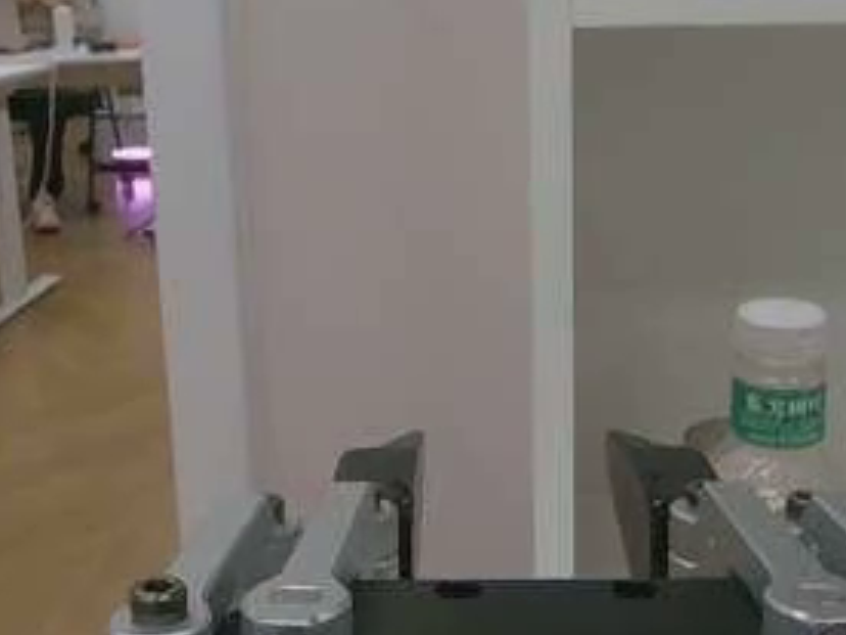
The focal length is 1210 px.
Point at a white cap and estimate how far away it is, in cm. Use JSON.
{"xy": [770, 326], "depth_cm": 51.3}
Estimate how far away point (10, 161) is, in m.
3.40
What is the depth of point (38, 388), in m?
2.97
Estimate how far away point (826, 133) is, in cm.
74.2
